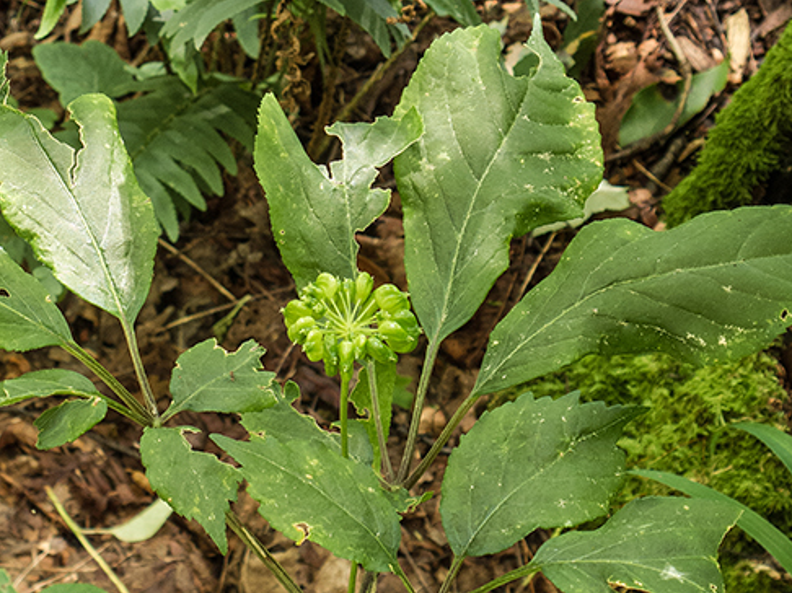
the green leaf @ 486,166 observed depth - 34.2 cm
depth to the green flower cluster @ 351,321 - 31.9 cm
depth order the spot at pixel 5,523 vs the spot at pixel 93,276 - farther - The spot at pixel 5,523
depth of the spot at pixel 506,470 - 33.6 cm
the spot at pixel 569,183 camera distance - 33.5 cm
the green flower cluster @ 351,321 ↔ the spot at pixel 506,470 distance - 8.4 cm
